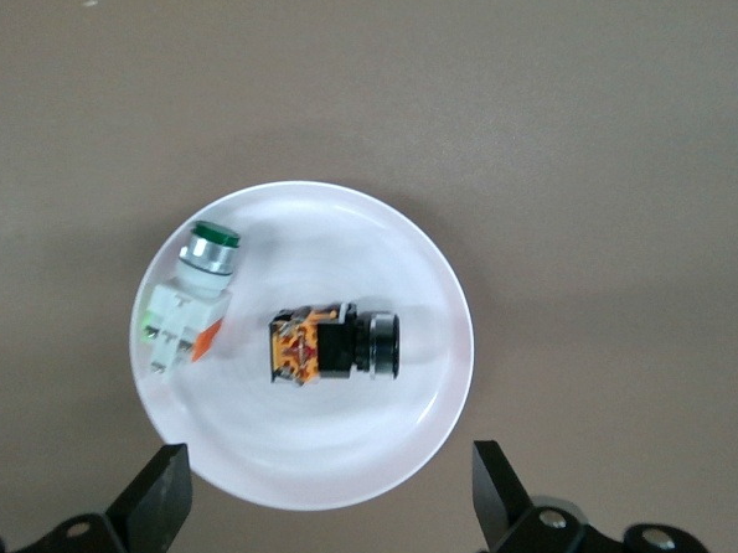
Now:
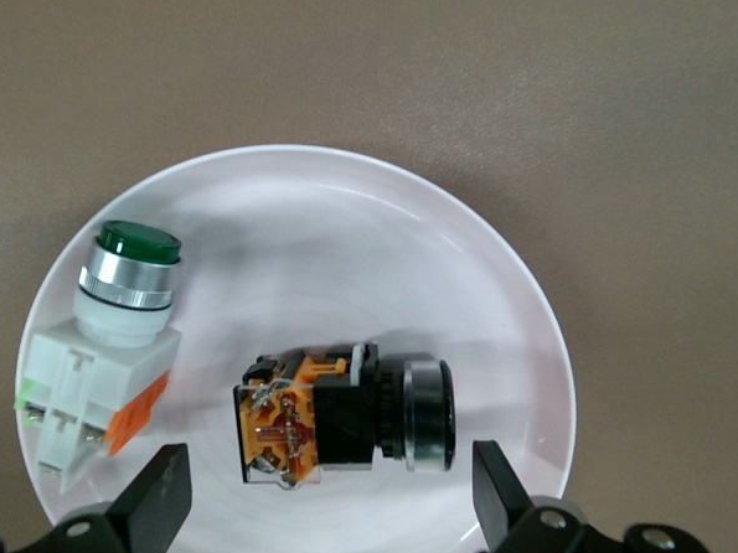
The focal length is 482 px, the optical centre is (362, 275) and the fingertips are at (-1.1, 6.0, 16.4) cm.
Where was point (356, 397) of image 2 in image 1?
[342, 330]
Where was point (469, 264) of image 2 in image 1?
[414, 257]
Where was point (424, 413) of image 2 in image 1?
[382, 344]
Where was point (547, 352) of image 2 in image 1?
[458, 314]
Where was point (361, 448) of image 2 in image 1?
[344, 362]
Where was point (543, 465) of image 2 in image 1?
[454, 385]
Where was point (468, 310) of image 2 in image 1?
[412, 285]
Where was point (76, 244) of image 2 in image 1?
[178, 233]
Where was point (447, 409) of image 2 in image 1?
[394, 342]
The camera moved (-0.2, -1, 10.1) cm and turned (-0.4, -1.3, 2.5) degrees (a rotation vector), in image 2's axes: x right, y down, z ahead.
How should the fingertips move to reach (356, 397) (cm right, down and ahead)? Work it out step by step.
In image 1: (342, 330)
Lens distortion: small
Without the rotation = (342, 330) rotated by (0.4, 1.3, -2.5) degrees = (355, 327)
Shift in y = 327 − 397 = -70 px
Pixels from centre = 327 − 275 = 52 px
Depth = (focal length × move down − pixels from centre × move ahead) / shift = (482 × (-1) − 52 × 10.1) / (-70) = (-482 − 525.2) / (-70) = -1007.2 / (-70) = 14.4 cm
Right of the camera = (x − centre x) × depth / focal length = (356 − 362) × 14.4 / 482 = -0.2 cm
Down from the camera = (y − centre y) × depth / focal length = (397 − 275) × 14.4 / 482 = 3.6 cm
Offset = (right, down, depth) − fingertips = (-0.2, 3.6, 14.4) − (-1.1, 6.0, 16.4) = (0.9, -2.4, -2.0) cm
Between the fingers? no
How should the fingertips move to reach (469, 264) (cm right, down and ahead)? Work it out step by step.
In image 1: (414, 257)
Lens distortion: small
Without the rotation = (414, 257) rotated by (0.4, 1.3, -2.5) degrees = (424, 251)
Shift in x = 424 − 469 = -45 px
Pixels from centre = 424 − 362 = 62 px
Depth = (focal length × move right − pixels from centre × move ahead) / shift = (482 × (-0.2) − 62 × 10.1) / (-45) = (-96.4 − 626.2) / (-45) = -722.6 / (-45) = 16.1 cm
Right of the camera = (x − centre x) × depth / focal length = (469 − 362) × 16.1 / 482 = 3.6 cm
Down from the camera = (y − centre y) × depth / focal length = (264 − 275) × 16.1 / 482 = -0.4 cm
Offset = (right, down, depth) − fingertips = (3.6, -0.4, 16.1) − (-1.1, 6.0, 16.4) = (4.7, -6.4, -0.3) cm
Between the fingers? no
